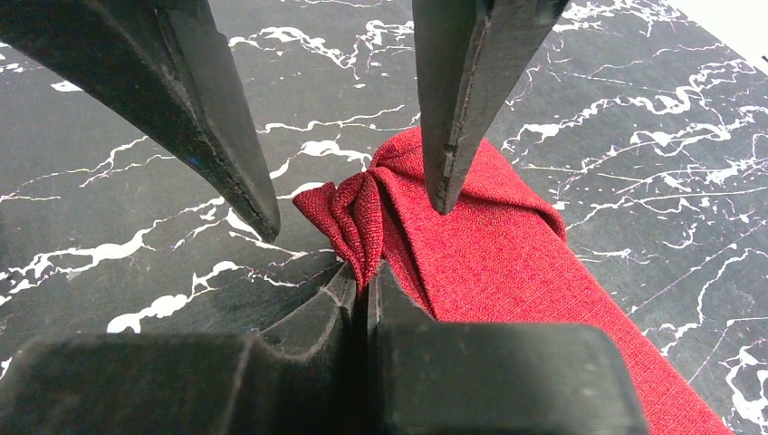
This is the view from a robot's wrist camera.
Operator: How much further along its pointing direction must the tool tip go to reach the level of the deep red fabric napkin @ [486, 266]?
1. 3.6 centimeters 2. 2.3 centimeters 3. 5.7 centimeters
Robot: 2. 2.3 centimeters
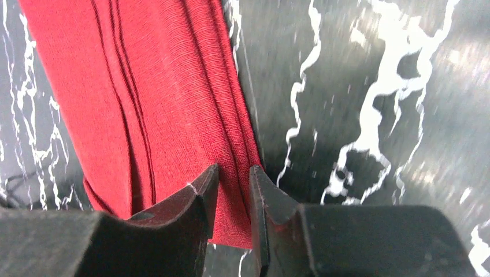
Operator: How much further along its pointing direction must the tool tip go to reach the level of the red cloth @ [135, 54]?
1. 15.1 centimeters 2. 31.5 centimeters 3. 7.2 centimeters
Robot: 3. 7.2 centimeters
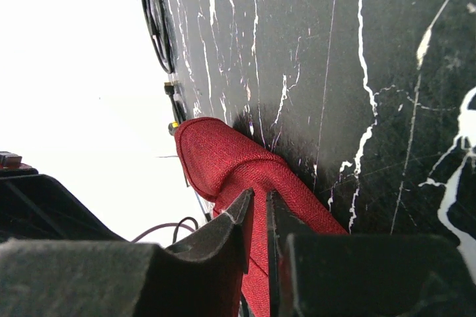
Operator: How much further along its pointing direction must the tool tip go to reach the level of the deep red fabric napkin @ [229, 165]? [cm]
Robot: 1.4 centimeters
